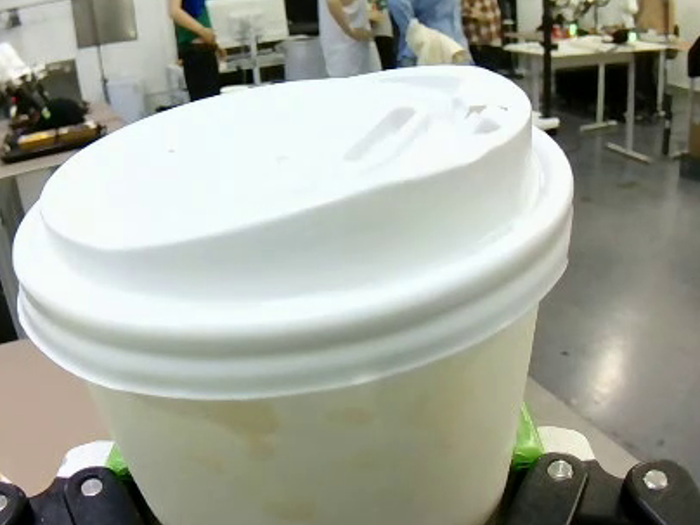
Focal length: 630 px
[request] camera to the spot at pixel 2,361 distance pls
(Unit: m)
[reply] It's 0.87 m away.
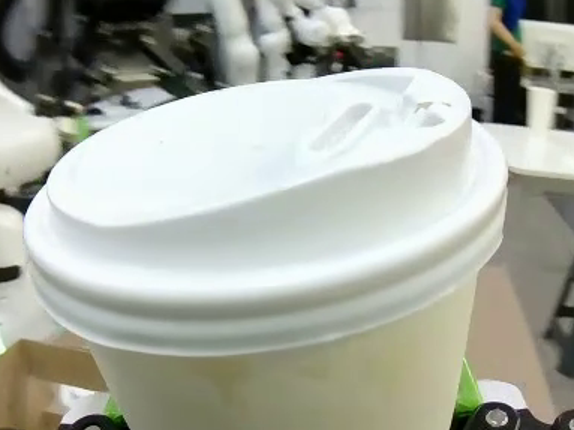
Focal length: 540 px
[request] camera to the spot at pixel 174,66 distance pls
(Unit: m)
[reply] It's 0.39 m away.
